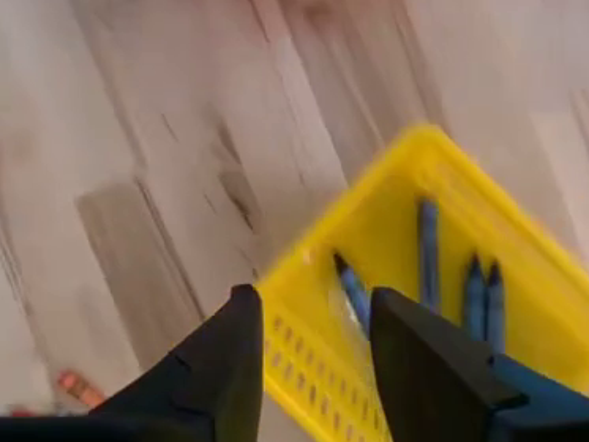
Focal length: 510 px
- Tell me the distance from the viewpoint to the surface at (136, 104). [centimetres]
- Its depth is about 25 cm.
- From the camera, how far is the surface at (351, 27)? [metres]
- About 0.24 m.
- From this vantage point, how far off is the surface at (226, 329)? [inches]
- The surface at (226, 329) sits about 3 in away.
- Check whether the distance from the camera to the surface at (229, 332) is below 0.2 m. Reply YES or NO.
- YES
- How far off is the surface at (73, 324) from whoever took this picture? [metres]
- Close to 0.26 m.
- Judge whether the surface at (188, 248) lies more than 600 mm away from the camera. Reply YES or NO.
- NO
